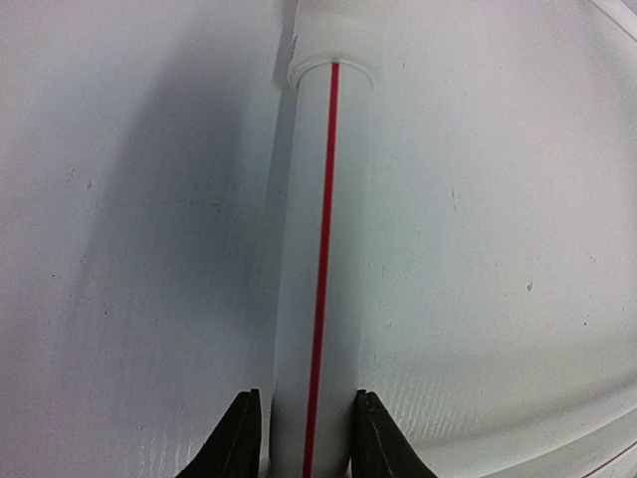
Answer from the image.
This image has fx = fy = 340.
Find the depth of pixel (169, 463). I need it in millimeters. It's 104 mm away.
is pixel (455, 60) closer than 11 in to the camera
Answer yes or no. yes
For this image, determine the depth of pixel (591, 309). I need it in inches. It's about 5.9 in away.
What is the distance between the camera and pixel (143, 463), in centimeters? It's about 10.1 cm away.
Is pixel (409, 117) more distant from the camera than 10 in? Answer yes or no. no
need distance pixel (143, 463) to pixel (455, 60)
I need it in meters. roughly 0.235 m
